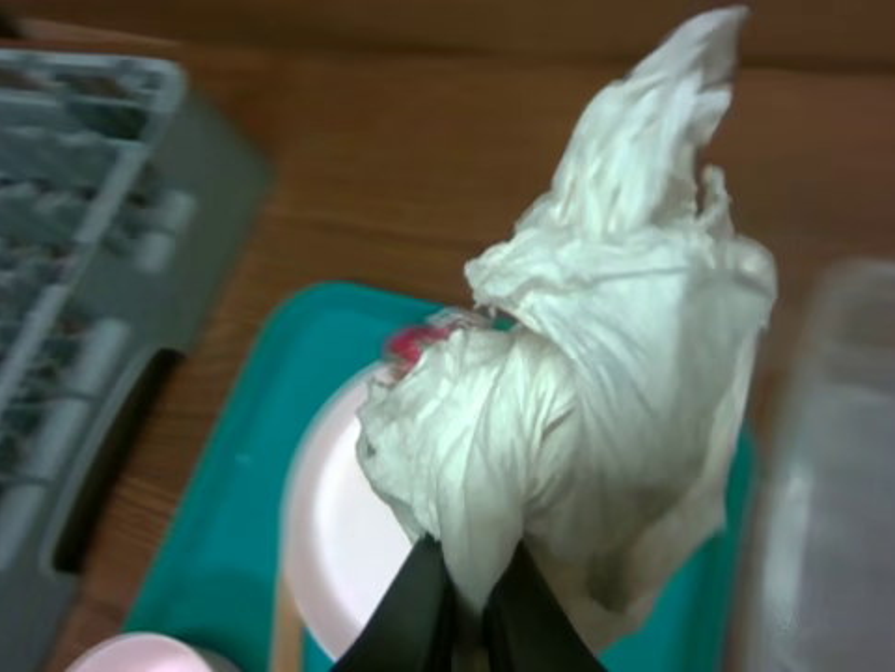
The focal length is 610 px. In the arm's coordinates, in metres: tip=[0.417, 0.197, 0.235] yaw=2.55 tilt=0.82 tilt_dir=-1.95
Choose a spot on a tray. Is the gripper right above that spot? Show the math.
Tray: at (206, 598)
Going straight down, the gripper lands at: (572, 565)
Error right in the picture ~ -0.217 m
Error up in the picture ~ -0.022 m
Picture right, in the arm's axes = (cos(yaw), sin(yaw)) = (cos(2.55), sin(2.55)) = (-0.830, 0.558)
Picture up, in the arm's axes = (-sin(yaw), cos(yaw)) = (-0.558, -0.830)
Move = error right * picture right + error up * picture up = -0.217 * (-0.830, 0.558) + (-0.022) * (-0.558, -0.830) = (0.192, -0.103) m
New position = tip + move = (0.417, 0.197) + (0.192, -0.103) = (0.609, 0.094) m
Length of the move = sqrt(0.192**2 + (-0.103)**2) = 0.218 m
Lined up (within 0.02 m)? 0.218 >= 0.02, so no
